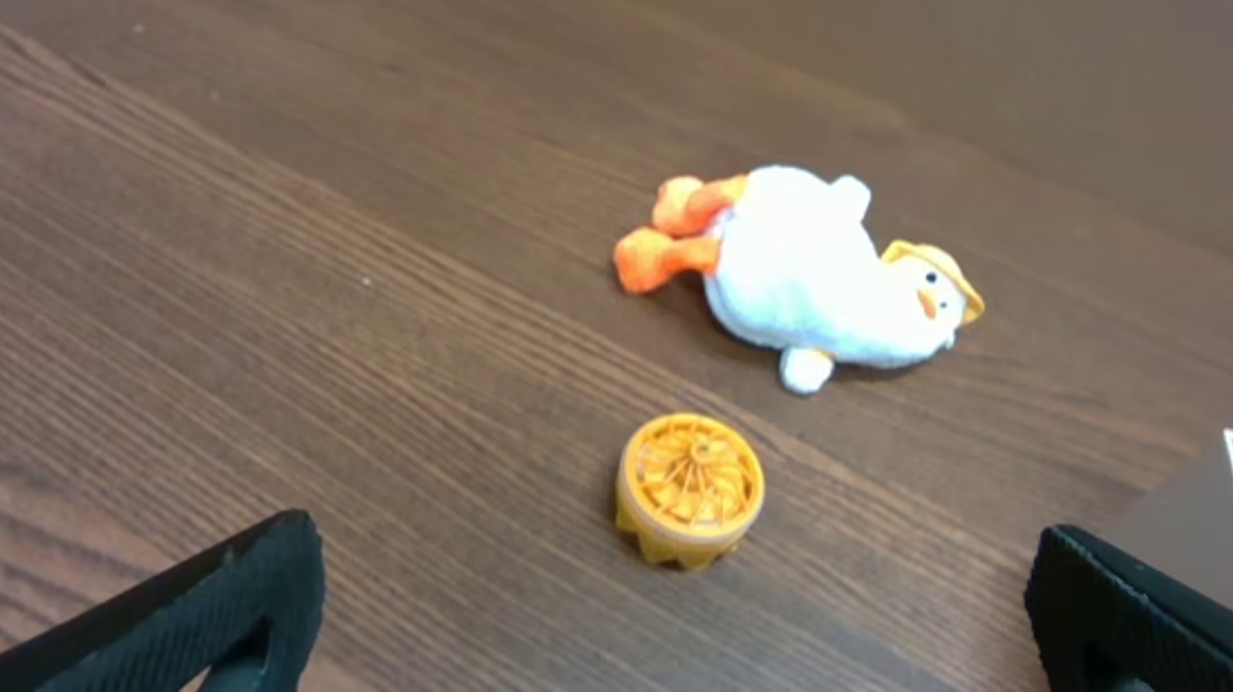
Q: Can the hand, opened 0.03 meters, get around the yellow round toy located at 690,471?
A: No
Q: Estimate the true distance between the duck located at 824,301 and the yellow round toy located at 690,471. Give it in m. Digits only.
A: 0.101
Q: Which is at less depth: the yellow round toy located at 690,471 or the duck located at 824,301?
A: yellow round toy
